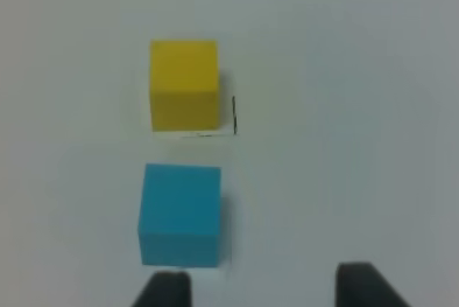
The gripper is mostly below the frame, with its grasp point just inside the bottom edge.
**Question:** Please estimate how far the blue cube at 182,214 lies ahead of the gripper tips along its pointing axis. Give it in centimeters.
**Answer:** 22.0 centimeters

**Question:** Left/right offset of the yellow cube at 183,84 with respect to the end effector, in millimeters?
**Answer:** Left 23 millimeters

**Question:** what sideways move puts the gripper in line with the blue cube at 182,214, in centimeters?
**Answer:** Left 2.3 centimeters

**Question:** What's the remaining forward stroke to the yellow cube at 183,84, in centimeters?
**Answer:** 29.2 centimeters

